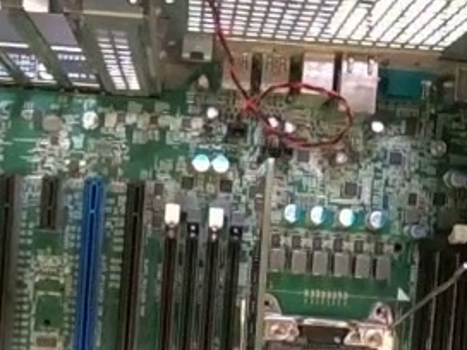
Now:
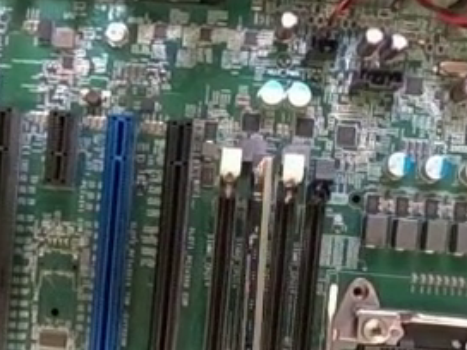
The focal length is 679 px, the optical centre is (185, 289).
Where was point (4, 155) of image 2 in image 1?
[10, 209]
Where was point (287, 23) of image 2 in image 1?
[210, 115]
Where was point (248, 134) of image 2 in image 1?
[185, 191]
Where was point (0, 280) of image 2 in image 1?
[7, 299]
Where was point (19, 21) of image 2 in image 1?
[18, 110]
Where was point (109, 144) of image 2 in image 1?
[85, 200]
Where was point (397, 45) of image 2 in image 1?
[288, 129]
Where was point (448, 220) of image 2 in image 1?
[328, 251]
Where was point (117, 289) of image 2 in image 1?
[93, 304]
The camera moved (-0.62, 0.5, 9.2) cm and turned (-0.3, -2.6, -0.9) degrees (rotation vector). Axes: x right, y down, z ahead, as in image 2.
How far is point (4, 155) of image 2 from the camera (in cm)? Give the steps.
In image 1: (10, 209)
Lens distortion: small
Without the rotation = (10, 209) rotated by (0.3, 2.6, 0.9) degrees = (44, 204)
Shift in y = 204 - 155 = 49 px
Pixels from centre = 204 - 289 = -85 px
Depth = (focal length · move down - pixels from centre · move ahead) / shift = (679 · 0.5 - (-85) · 9.2) / 49 = (339.5 - (-782)) / 49 = 1121.5 / 49 = 22.9 cm
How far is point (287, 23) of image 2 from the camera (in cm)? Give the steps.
In image 1: (210, 115)
Lens distortion: small
Without the rotation = (210, 115) rotated by (0.3, 2.6, 0.9) degrees = (244, 111)
Shift in y = 111 - 23 = 88 px
Pixels from centre = 111 - 289 = -178 px
Depth = (focal length · move down - pixels from centre · move ahead) / shift = (679 · 0.5 - (-178) · 9.2) / 88 = (339.5 - (-1637.6)) / 88 = 1977.1 / 88 = 22.5 cm
